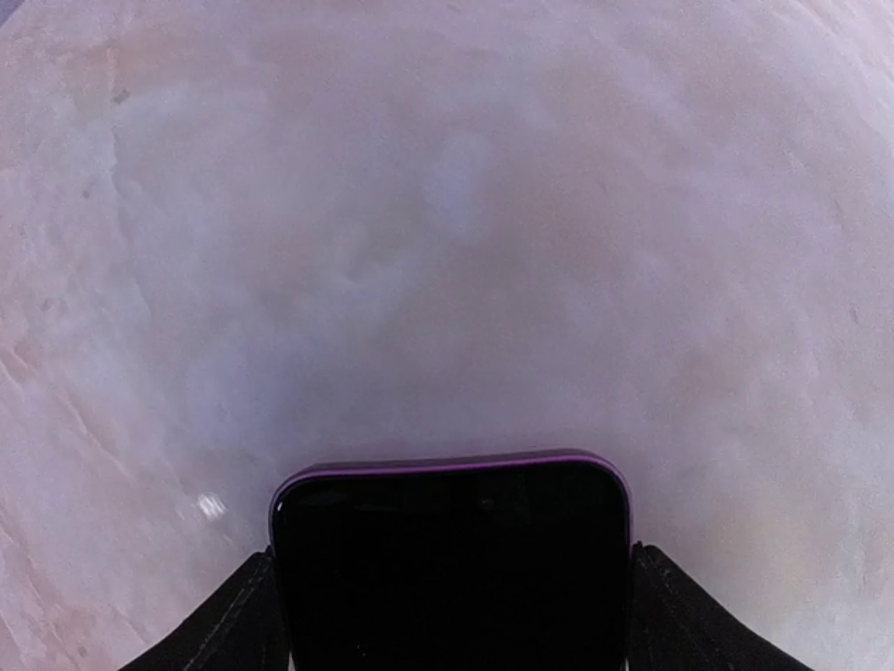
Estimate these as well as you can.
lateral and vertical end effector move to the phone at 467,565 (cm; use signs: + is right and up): [+0.2, +0.6]
